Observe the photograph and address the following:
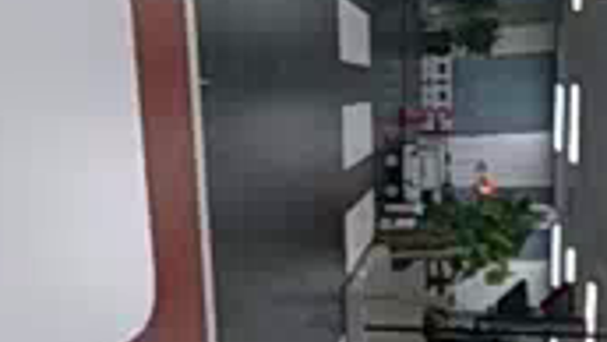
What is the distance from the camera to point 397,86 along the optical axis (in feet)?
36.347

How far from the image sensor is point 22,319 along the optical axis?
17.33 inches

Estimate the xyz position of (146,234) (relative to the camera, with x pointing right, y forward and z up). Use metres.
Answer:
(-0.128, 0.613, -0.052)

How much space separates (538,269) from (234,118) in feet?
36.335

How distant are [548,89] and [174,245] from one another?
12.425m

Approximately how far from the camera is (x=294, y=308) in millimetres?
4818

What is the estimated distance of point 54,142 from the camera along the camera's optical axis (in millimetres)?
483

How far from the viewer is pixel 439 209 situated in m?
9.534

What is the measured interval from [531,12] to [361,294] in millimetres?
8848

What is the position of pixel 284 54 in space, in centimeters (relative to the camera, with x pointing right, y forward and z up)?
(-13.4, 481.5, 70.5)

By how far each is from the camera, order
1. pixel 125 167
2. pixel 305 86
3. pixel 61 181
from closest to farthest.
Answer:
pixel 61 181 → pixel 125 167 → pixel 305 86

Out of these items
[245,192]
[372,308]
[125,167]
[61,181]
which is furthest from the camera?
[372,308]

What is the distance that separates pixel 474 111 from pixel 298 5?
9.852 metres

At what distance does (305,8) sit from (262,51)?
3.852 feet

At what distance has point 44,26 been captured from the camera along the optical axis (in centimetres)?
47.7

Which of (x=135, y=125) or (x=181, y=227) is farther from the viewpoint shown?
(x=181, y=227)

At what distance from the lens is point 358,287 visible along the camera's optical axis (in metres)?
6.907

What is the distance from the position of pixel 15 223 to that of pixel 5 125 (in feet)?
0.190

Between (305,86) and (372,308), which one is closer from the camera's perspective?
(305,86)

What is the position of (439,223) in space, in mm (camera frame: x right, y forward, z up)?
(1603, 9398, -652)

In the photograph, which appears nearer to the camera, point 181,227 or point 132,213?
point 132,213

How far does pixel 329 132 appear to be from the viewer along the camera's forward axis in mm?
6171

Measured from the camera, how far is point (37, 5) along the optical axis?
18.57 inches
